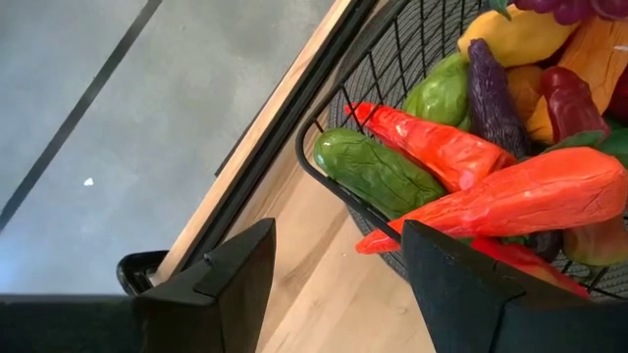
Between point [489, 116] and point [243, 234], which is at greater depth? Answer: point [489, 116]
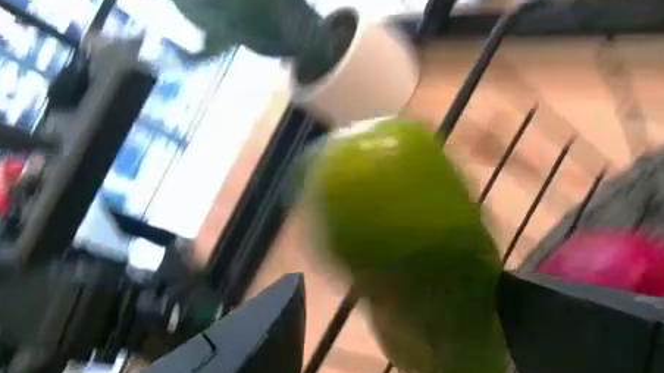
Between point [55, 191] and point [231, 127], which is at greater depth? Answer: point [231, 127]
